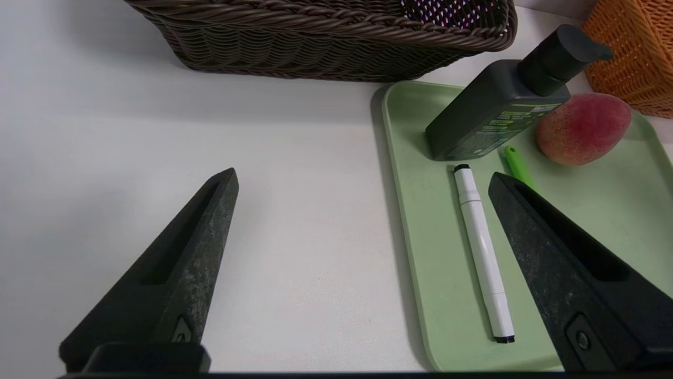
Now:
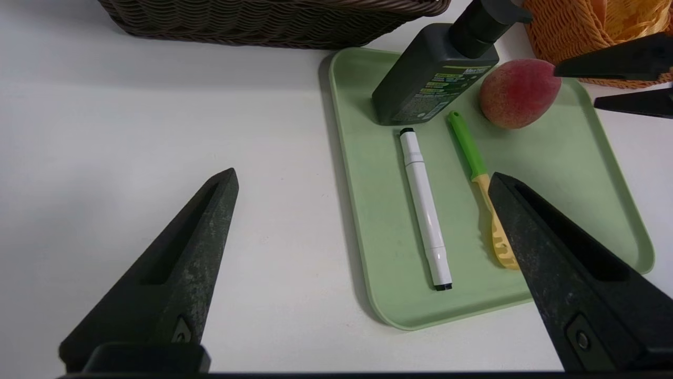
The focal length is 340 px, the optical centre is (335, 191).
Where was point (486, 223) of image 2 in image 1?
hidden
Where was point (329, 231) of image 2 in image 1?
[382, 272]
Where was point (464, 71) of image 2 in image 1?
[532, 109]
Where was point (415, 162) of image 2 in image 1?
[472, 201]
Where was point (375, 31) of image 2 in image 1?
[431, 65]
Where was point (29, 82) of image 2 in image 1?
[97, 115]
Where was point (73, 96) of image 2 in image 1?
[135, 128]
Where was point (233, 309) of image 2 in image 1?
[282, 355]
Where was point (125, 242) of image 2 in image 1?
hidden
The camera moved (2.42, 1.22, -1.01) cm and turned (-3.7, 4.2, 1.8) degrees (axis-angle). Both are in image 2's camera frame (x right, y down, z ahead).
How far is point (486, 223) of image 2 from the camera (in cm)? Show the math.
Match in image 1: hidden, so can't triangulate
Depth by eye ~ 34.1 cm
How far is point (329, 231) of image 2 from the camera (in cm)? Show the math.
Match in image 1: (382, 272)
Lens distortion: small
Corrected for the turn = (382, 272) rotated by (3.7, -4.2, -1.8) degrees = (358, 248)
Shift in x = 358 - 329 = 29 px
Pixels from centre = 358 - 335 = 23 px
Depth = (focal length * move right - pixels from centre * move ahead) / shift = (340 * 2.42 - 23 * (-1.01)) / 29 = (822.8 - (-23.23)) / 29 = 846.03 / 29 = 29.2 cm
